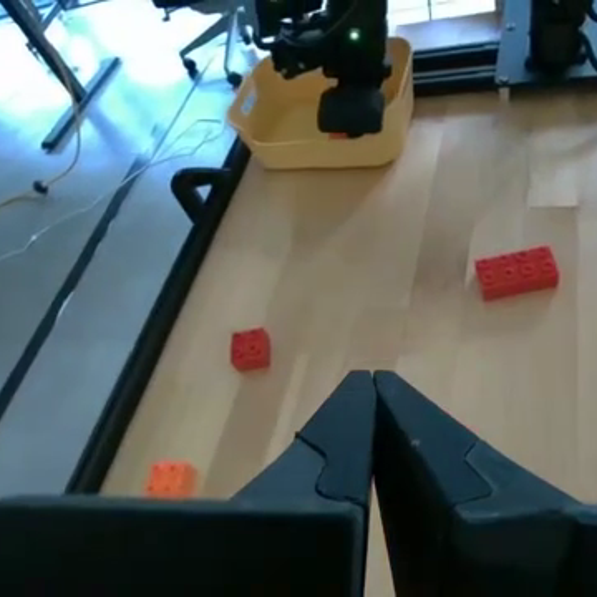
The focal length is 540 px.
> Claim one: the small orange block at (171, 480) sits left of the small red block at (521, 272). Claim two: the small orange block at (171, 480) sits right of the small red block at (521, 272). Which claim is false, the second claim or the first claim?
The second claim
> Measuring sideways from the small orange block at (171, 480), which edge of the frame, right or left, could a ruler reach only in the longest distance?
Right
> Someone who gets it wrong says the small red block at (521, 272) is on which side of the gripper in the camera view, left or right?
Left
